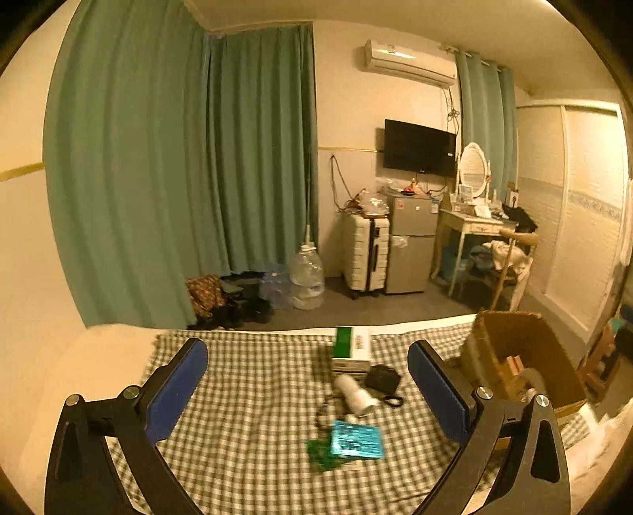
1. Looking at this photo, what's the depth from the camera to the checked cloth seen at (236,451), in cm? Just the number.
33.2
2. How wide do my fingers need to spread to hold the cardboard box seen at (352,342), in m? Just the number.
0.078
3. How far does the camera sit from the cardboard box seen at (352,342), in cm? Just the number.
48.3
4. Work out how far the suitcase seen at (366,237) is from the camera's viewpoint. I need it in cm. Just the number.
168.7
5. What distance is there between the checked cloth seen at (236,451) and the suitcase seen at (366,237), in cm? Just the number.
156.4
